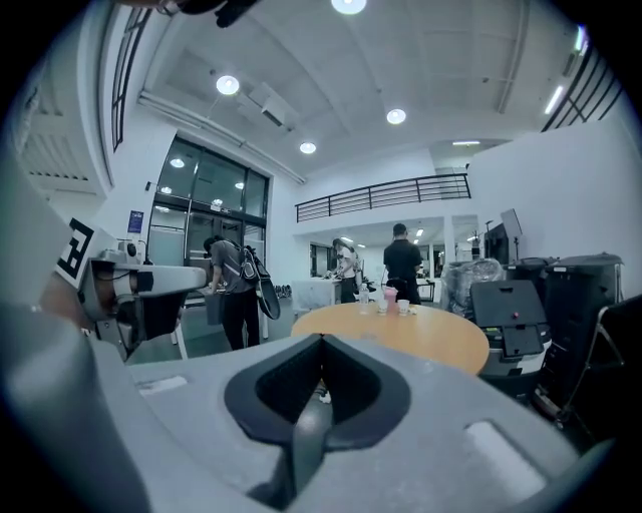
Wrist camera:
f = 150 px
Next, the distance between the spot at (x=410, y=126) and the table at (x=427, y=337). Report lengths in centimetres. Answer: Roughly 610.7 cm.
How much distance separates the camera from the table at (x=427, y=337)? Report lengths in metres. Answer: Roughly 0.539 m.
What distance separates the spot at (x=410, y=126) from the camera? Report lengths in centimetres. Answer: Roughly 368.0 cm.
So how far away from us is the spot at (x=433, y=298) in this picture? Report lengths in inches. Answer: Roughly 146.6 in.
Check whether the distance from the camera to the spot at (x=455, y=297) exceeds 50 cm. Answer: Yep.
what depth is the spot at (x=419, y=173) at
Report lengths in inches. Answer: Roughly 155.1 in.
